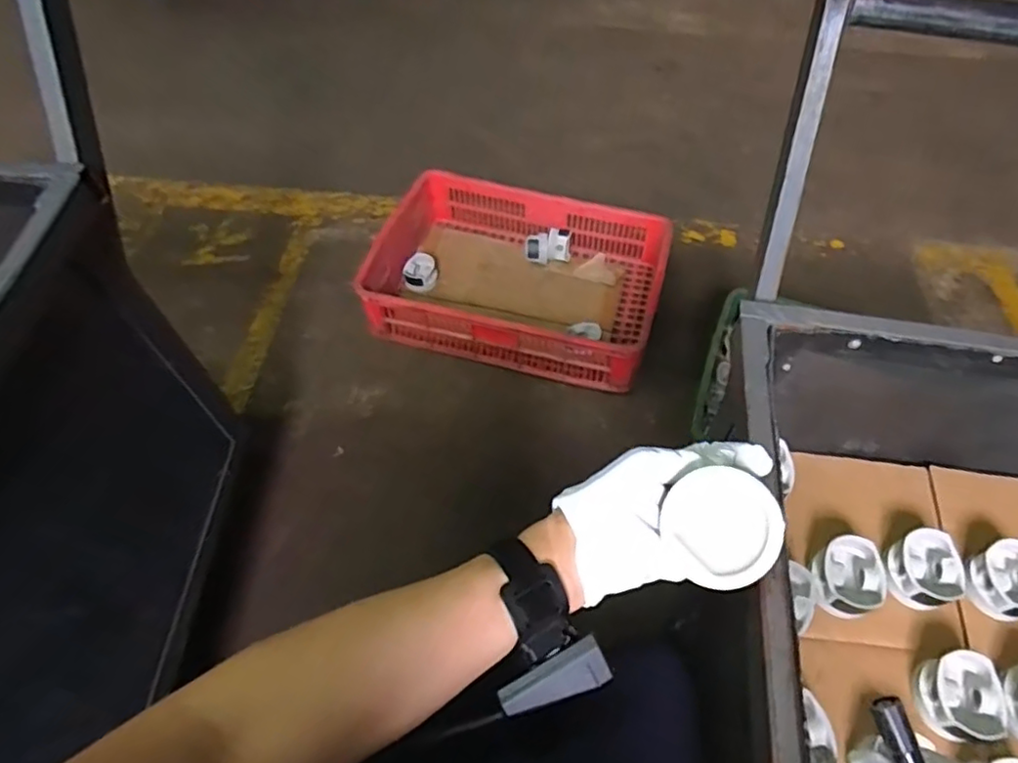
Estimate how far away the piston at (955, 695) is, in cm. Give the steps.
Endpoints: (914, 695), (1004, 695)
True size ≈ 9.0 cm
Apparent size = 1004 - 914 = 90 px
Focal length ≈ 620 px
Depth = focal length · true size / apparent size = 620 · 9.0 / 90 = 62.0 cm
